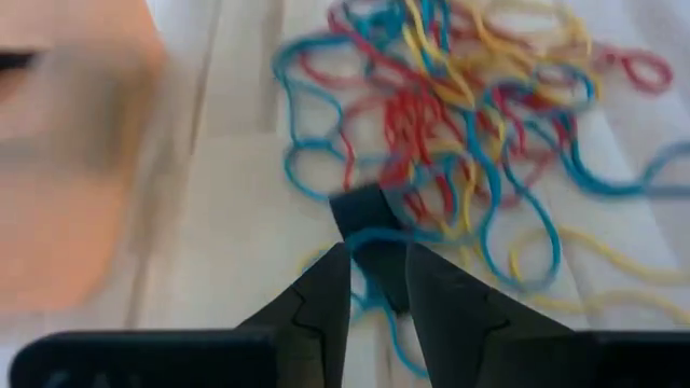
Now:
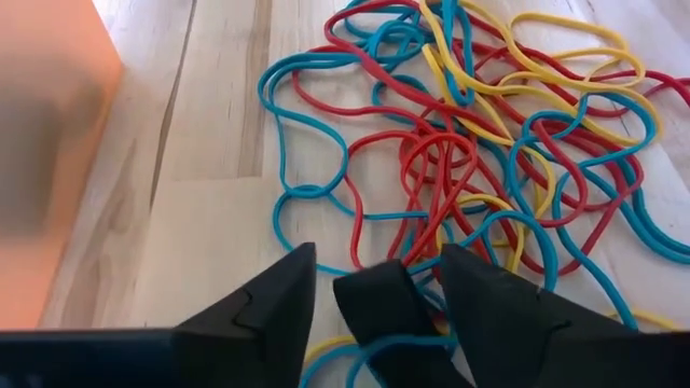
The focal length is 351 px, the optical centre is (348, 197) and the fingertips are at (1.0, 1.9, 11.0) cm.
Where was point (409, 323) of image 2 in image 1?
[382, 223]
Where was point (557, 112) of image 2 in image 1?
[513, 81]
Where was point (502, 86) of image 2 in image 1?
[470, 60]
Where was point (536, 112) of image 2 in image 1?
[497, 81]
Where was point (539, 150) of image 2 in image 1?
[497, 109]
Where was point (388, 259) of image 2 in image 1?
[370, 183]
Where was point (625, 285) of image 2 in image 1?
[556, 209]
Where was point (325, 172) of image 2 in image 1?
[325, 129]
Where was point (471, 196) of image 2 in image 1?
[437, 144]
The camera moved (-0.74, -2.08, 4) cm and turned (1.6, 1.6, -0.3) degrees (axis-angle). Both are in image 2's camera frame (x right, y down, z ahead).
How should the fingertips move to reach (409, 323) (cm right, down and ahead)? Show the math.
Match in image 1: (382, 223)
Lens distortion: small
Without the rotation = (382, 223) rotated by (-1.6, -1.6, 0.3) degrees = (372, 233)
Shift in y = 233 - 323 = -90 px
Pixels from centre = 233 - 197 = 36 px
Depth = (focal length * move down - pixels from centre * move ahead) / shift = (351 * (-2.08) - 36 * 4) / (-90) = (-730.08 - 144) / (-90) = -874.08 / (-90) = 9.7 cm
Right of the camera = (x - centre x) * depth / focal length = (409 - 348) * 9.7 / 351 = 1.7 cm
Down from the camera = (y - centre y) * depth / focal length = (323 - 197) * 9.7 / 351 = 3.5 cm
From the fingertips = (right, down, depth) - fingertips = (1.7, 3.5, 9.7) - (1.0, 1.9, 11.0) = (0.7, 1.6, -1.3) cm
Would the fingertips close on that exact spot? maybe
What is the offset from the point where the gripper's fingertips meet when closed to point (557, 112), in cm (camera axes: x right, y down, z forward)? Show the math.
Match in image 1: (513, 81)
Lens distortion: small
Without the rotation = (513, 81) rotated by (-1.6, -1.6, 0.3) degrees = (500, 94)
Shift in x = 500 - 557 = -57 px
Pixels from centre = 500 - 348 = 152 px
Depth = (focal length * move right - pixels from centre * move ahead) / shift = (351 * (-0.74) - 152 * 4) / (-57) = (-259.74 - 608) / (-57) = -867.74 / (-57) = 15.2 cm
Right of the camera: about 9.2 cm
Down from the camera: about -3.7 cm
From the fingertips = (right, down, depth) - fingertips = (9.2, -3.7, 15.2) - (1.0, 1.9, 11.0) = (8.2, -5.6, 4.2) cm
Would the fingertips close on that exact spot? no
